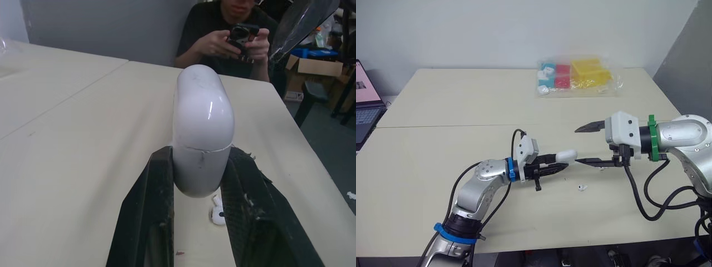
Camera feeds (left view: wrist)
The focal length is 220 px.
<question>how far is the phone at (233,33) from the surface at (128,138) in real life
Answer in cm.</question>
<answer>45.5 centimetres</answer>
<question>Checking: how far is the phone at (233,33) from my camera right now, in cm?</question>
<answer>57.8 centimetres</answer>
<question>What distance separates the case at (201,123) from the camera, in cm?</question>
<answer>6.9 centimetres</answer>
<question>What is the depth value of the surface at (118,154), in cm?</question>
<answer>25.3 centimetres</answer>
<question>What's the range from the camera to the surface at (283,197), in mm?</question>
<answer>64 millimetres</answer>
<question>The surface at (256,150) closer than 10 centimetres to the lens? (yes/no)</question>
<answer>no</answer>
